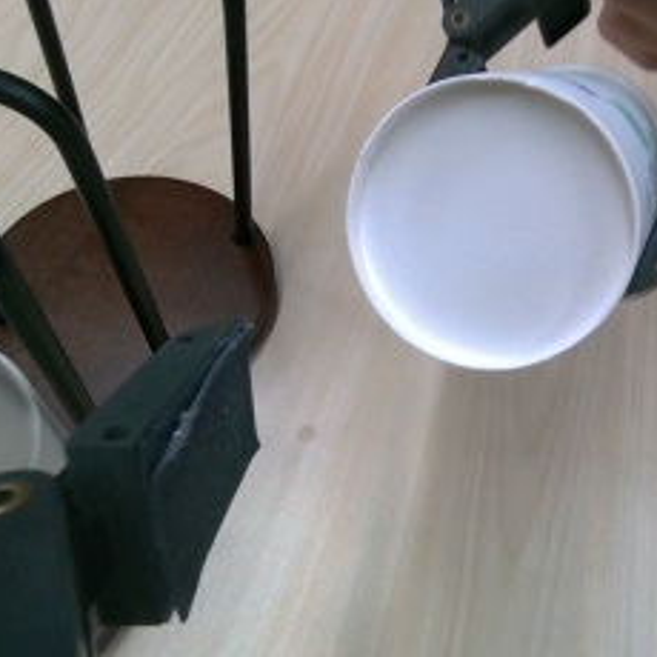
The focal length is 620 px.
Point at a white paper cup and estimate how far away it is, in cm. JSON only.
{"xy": [509, 181], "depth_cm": 10.8}
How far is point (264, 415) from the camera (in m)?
0.223
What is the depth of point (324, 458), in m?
0.217
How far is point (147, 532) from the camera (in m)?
0.065
